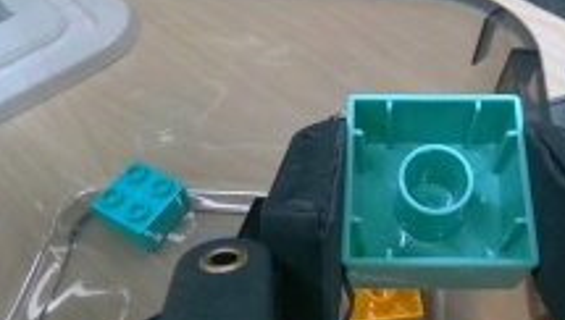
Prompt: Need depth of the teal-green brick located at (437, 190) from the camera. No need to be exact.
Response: 11 centimeters

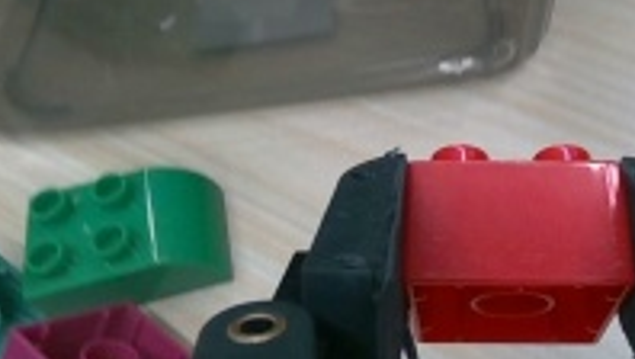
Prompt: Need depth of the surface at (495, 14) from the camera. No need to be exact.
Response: 20 centimeters

